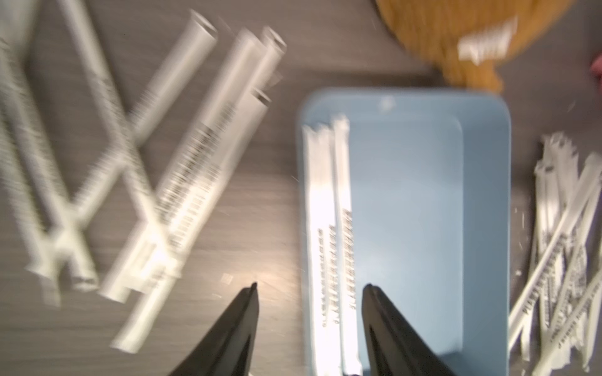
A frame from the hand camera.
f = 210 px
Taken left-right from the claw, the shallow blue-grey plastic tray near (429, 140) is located 5 inches right.
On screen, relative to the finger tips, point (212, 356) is lower.
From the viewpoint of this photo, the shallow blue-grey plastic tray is 8 inches away.
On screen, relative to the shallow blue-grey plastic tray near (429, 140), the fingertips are lower.
